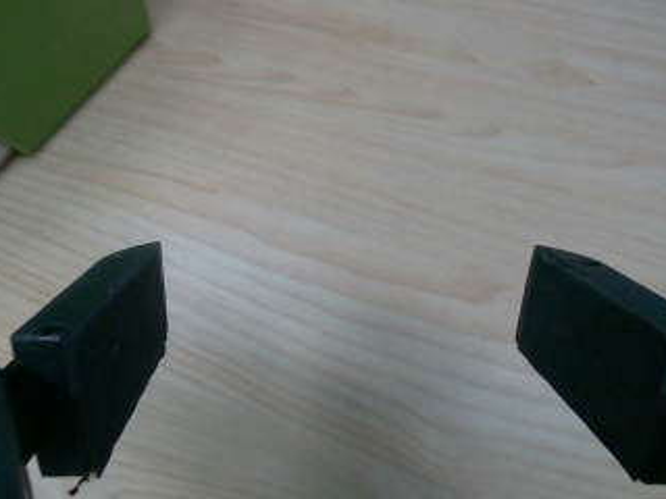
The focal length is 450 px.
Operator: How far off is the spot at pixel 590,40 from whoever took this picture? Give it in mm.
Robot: 303
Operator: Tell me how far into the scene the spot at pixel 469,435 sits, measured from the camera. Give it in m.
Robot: 0.159
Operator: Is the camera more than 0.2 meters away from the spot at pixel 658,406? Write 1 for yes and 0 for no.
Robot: 0
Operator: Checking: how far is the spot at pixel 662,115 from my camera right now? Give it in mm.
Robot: 264
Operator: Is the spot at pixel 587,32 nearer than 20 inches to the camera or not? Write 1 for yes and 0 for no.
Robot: 1
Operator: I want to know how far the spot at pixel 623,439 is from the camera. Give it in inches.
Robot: 2.9
